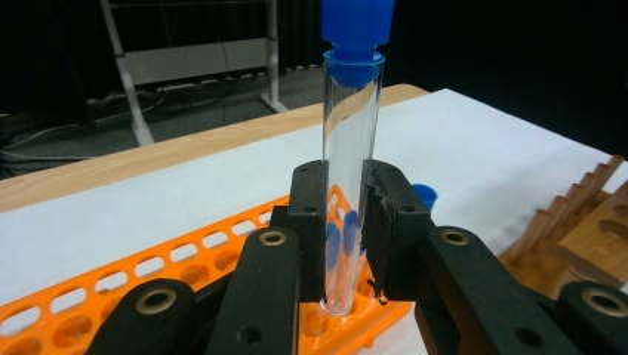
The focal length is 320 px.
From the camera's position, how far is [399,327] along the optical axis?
0.236 m

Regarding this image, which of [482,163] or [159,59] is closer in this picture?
[482,163]

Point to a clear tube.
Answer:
(350, 178)

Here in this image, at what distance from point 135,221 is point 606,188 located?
1.769 ft

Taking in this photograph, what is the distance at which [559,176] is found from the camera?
1.354 ft

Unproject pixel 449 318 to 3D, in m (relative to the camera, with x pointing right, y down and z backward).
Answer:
(0.029, 0.030, -0.069)

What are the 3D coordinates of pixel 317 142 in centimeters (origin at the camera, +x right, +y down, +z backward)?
(0.5, -4.9, -44.3)

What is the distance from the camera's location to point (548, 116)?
2.943 ft

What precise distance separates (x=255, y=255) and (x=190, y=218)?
271 millimetres

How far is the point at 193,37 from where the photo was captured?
6.146ft

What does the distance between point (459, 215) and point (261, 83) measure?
210.6cm

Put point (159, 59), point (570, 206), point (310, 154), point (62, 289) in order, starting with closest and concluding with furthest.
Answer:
point (62, 289) < point (570, 206) < point (310, 154) < point (159, 59)

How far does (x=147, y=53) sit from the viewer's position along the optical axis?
4.828 ft

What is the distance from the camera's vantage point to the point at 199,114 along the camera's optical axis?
6.001 ft

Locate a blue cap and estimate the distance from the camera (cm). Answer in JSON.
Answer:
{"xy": [357, 25], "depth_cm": 5.8}

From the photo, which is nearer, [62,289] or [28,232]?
[62,289]

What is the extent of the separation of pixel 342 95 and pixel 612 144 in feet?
3.382

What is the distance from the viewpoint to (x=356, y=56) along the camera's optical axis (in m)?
0.062

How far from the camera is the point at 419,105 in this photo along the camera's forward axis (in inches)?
22.26
